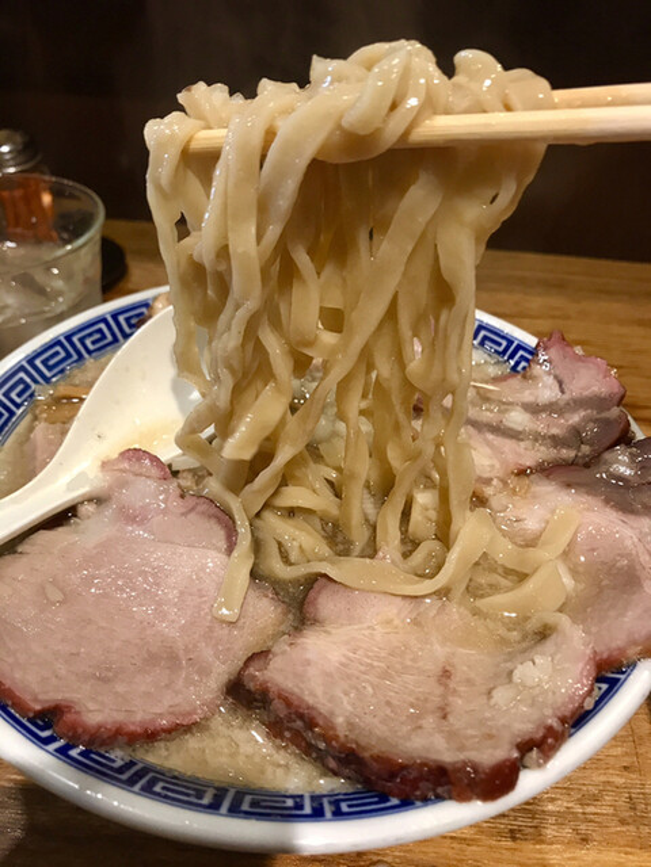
1. Need to know how long the chashu pork slice at (417,692) is before moving on.
About 8.5 centimetres
2. From where this photo was taken, how far away is the chashu pork slice at (417,692)?
About 25.1 centimetres
